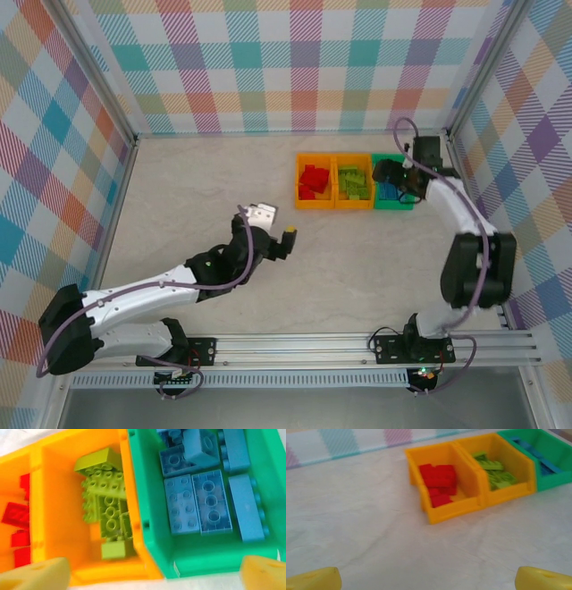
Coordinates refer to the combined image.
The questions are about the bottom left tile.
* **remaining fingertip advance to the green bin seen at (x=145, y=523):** 2.7 inches
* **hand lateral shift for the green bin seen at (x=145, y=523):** Left 0.3 inches
